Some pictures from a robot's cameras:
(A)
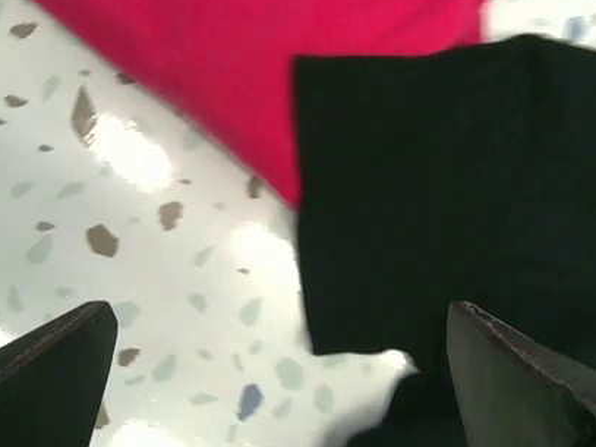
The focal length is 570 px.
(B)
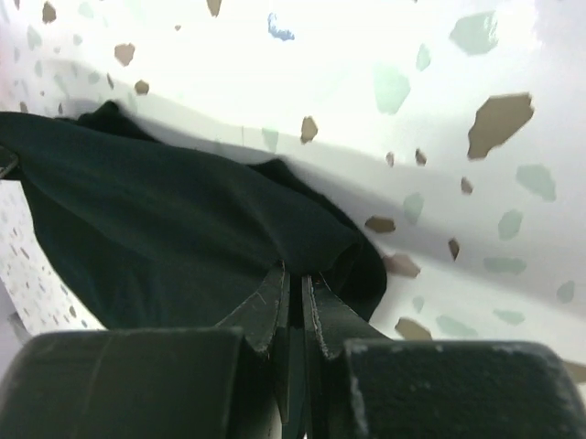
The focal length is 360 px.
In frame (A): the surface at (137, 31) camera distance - 11.6 inches
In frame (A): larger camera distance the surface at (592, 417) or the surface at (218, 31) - The surface at (218, 31)
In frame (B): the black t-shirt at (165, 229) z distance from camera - 7.4 inches
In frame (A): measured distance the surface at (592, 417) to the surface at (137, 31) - 11.1 inches
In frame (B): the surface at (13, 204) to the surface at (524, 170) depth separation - 12.1 inches
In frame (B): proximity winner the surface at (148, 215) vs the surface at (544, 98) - The surface at (544, 98)
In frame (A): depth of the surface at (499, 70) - 14.5 inches
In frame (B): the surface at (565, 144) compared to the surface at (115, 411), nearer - The surface at (115, 411)
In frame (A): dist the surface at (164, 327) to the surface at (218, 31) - 6.4 inches
